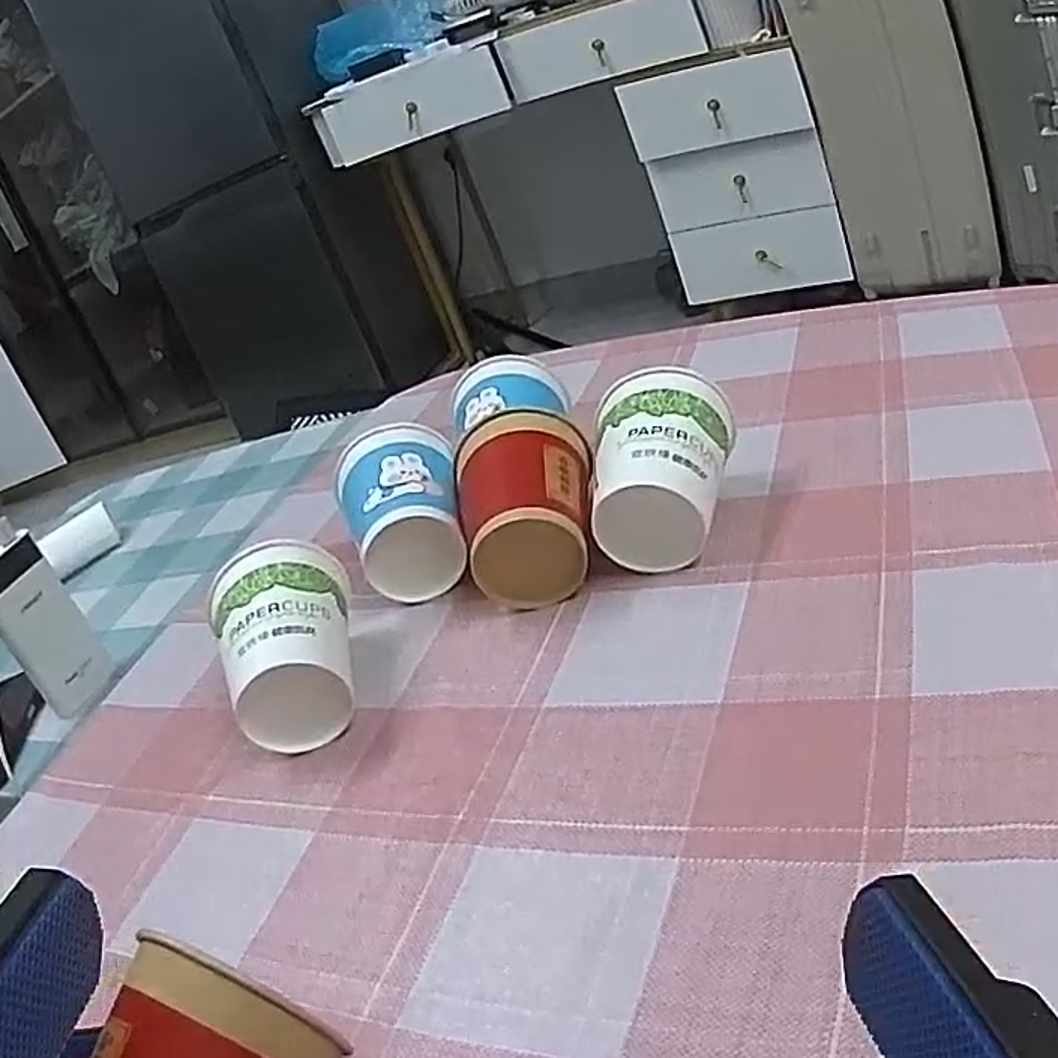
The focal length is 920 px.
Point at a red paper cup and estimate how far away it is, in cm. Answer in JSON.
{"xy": [524, 465], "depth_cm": 43.4}
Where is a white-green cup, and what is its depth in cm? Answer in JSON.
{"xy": [282, 601], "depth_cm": 41.3}
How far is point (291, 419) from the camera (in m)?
2.261
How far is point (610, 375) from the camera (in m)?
0.643
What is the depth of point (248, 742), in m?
0.441
